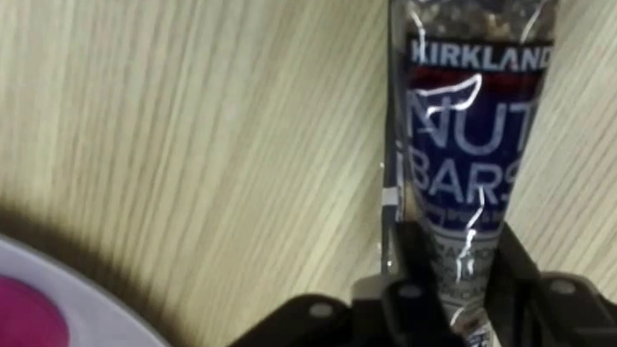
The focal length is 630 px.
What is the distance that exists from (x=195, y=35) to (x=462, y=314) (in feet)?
0.390

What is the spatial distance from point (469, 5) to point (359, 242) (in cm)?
13.0

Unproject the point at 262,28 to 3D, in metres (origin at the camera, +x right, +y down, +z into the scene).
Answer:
(-0.014, -0.045, 0.199)

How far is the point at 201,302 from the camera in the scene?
257 millimetres

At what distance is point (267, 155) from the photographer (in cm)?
22.0

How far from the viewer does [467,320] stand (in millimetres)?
150

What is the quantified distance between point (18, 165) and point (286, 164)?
98 mm

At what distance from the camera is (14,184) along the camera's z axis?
0.238 m

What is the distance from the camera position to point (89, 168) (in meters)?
0.231

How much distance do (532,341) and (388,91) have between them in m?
0.101

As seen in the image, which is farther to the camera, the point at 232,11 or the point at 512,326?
the point at 232,11

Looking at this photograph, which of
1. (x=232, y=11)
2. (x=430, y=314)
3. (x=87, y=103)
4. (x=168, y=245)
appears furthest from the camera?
(x=168, y=245)

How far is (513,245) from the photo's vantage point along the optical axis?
149 mm

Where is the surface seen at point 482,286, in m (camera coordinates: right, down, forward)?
(0.042, 0.027, 0.148)

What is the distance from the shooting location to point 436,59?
12.1 cm

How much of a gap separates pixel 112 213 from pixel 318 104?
91 millimetres

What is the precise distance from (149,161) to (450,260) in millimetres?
125

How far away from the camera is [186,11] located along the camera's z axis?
0.652ft

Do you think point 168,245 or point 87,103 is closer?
point 87,103

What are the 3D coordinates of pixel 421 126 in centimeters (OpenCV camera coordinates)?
(2.3, -1.0, 12.9)

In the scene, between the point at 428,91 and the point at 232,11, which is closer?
the point at 428,91

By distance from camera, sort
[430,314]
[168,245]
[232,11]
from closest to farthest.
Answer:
1. [430,314]
2. [232,11]
3. [168,245]

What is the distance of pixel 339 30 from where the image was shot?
0.644ft
